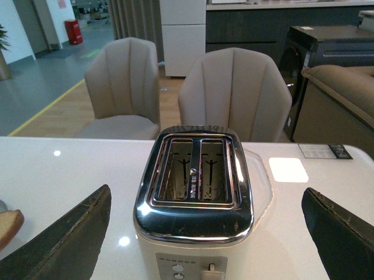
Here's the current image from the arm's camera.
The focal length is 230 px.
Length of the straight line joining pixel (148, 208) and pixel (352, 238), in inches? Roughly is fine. 10 in
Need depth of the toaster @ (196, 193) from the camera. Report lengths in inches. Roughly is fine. 12 in
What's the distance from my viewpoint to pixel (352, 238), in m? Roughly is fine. 0.07 m
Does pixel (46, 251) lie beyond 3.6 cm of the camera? yes
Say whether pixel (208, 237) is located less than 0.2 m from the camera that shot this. no
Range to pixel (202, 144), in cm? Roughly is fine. 42 cm
